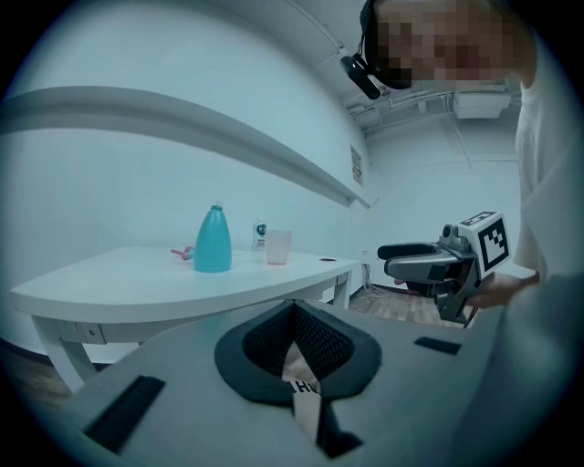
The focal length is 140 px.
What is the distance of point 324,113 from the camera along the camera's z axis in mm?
1243

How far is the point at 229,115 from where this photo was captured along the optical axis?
0.581 meters

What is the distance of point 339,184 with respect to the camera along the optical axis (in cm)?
148.2

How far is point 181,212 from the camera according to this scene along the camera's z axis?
0.589 meters

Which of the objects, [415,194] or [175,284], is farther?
[415,194]

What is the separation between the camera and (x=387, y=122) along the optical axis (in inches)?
72.97

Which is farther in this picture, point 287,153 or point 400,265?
point 287,153

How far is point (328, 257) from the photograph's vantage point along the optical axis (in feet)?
1.881

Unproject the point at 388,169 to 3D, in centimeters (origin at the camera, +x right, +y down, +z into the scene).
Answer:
(168.8, -114.0, 203.0)

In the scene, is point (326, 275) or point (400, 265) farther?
point (326, 275)

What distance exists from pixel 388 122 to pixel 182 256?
3.363 m

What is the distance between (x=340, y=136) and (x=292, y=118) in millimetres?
903

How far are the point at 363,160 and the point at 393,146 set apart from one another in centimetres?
71.0

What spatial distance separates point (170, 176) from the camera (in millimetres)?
536

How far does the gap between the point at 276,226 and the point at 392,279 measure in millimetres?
2143

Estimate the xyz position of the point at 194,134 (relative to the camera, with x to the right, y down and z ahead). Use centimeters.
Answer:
(-56.2, -56.9, 59.2)

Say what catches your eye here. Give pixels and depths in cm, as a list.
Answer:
- container (213, 240): 25.5 cm

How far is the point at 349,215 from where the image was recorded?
1.894 metres
